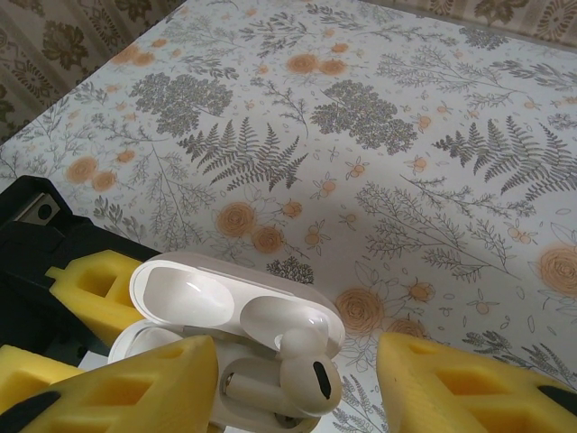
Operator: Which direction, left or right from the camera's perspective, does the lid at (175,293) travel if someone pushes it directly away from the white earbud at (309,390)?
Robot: left
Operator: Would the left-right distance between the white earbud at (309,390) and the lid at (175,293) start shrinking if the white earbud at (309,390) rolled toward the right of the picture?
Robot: no
